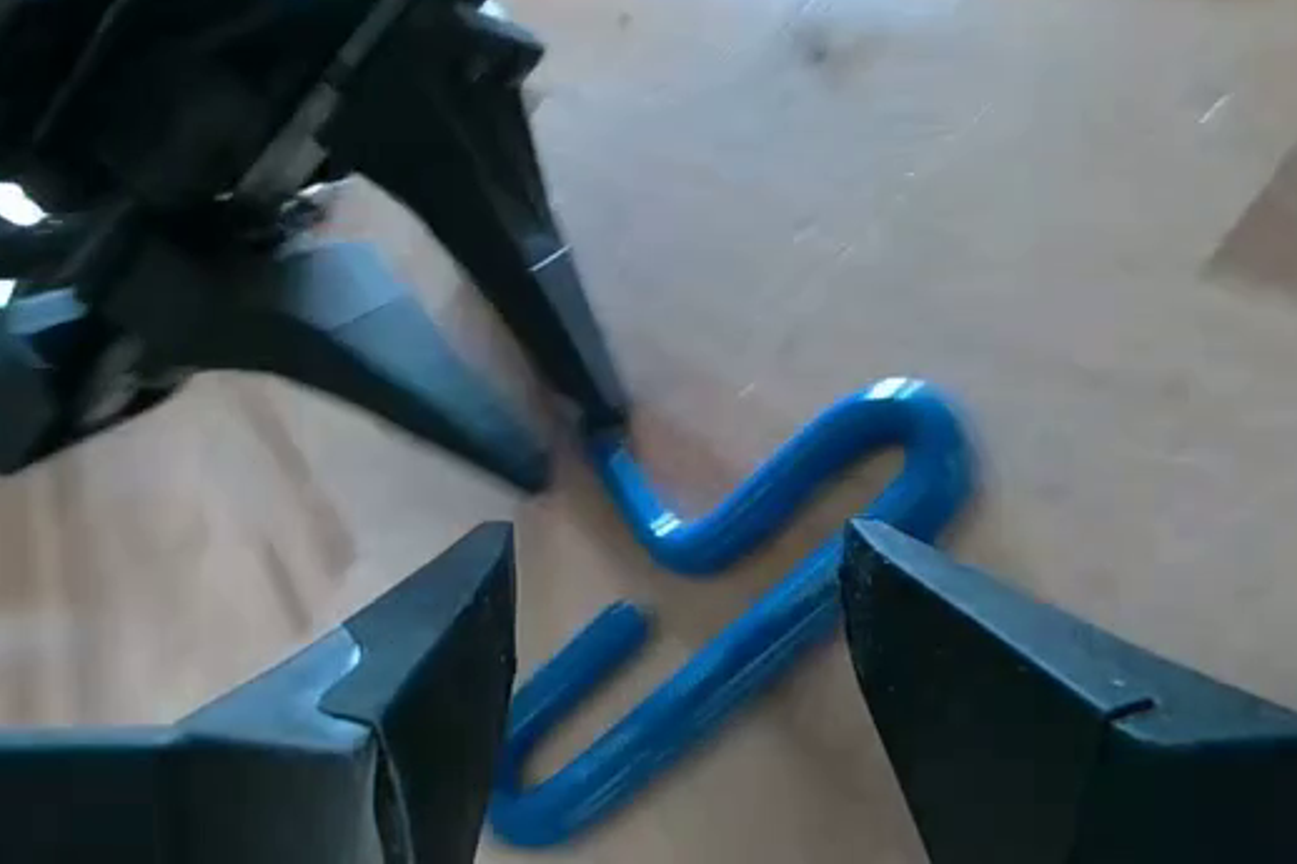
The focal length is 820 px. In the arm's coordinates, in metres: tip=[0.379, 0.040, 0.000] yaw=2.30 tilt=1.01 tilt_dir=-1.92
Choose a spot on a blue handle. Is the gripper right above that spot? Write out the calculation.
Blue handle: pixel (897, 414)
Spot straight below the gripper: (757, 590)
Gap right in the picture ≈ 0.025 m
Gap up in the picture ≈ 0.022 m
Picture right, in the arm's axes = (cos(yaw), sin(yaw)) = (cos(2.30), sin(2.30)) = (-0.666, 0.746)
Picture up, in the arm's axes = (-sin(yaw), cos(yaw)) = (-0.746, -0.666)
Move = gap right × picture right + gap up × picture up = 0.025 × (-0.666, 0.746) + 0.022 × (-0.746, -0.666) = (-0.033, 0.004) m
Target = tip + move = (0.379, 0.040) + (-0.033, 0.004) = (0.346, 0.044) m
Length of the move = √((-0.033)² + 0.004²) = 0.033 m
Lined up (within 0.02 m)? 0.033 ≥ 0.02, so no
